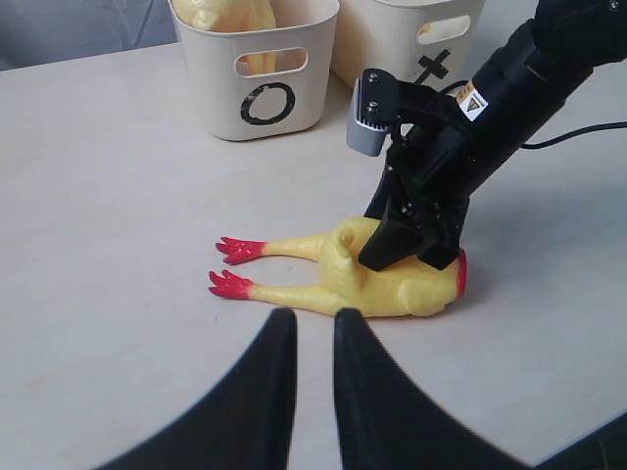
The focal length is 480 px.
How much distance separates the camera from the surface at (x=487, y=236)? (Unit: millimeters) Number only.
503

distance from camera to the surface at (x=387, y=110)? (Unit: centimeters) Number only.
33.9

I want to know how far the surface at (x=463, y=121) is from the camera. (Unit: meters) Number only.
0.333

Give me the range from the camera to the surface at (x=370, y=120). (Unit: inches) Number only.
13.2

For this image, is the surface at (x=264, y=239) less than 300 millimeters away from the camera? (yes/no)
no

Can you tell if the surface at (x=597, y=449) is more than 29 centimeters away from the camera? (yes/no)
yes

